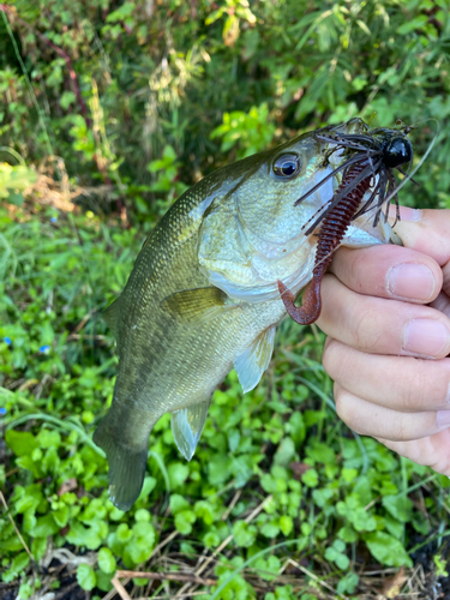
(1) how far away is the brown plastic worm from the camera in this shot
(Unit: centimetres) Roughly is fine. Number only.
Solution: 13
(2) Depth reading at the fishing lure? (Unit: centimetres) Roughly is fine. Number only.
Solution: 12
